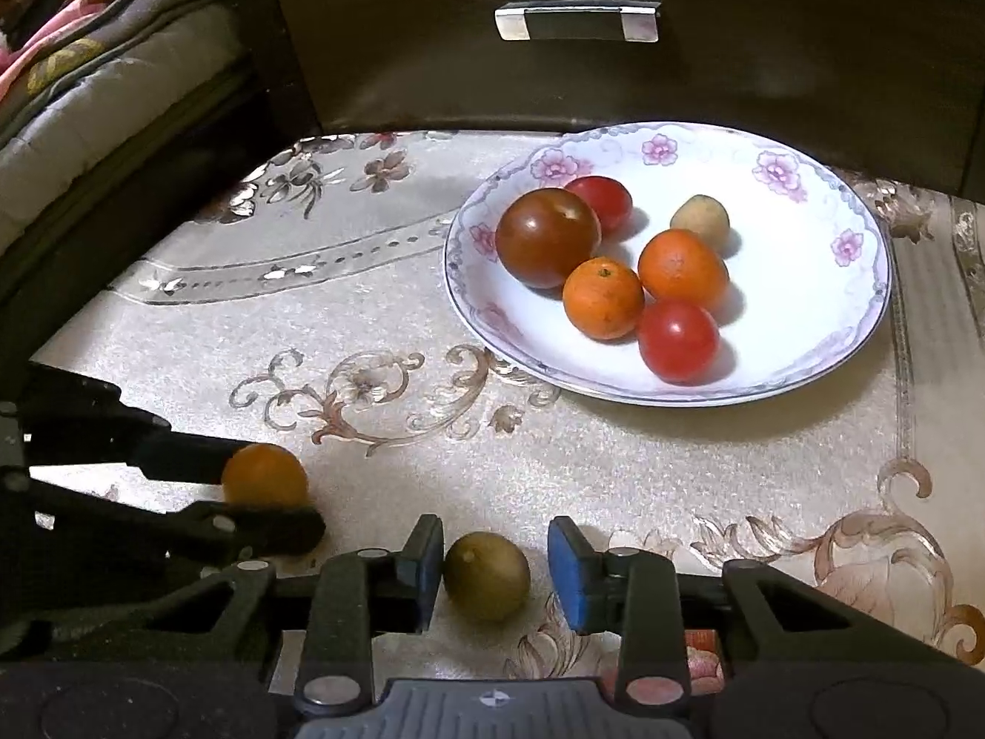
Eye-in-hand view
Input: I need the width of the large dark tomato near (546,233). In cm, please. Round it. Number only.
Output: 4
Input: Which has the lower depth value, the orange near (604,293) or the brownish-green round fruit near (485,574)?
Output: brownish-green round fruit
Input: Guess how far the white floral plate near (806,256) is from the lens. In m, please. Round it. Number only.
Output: 0.20
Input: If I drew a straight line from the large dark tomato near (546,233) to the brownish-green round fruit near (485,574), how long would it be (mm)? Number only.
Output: 125
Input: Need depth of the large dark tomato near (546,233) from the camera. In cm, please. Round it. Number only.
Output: 20
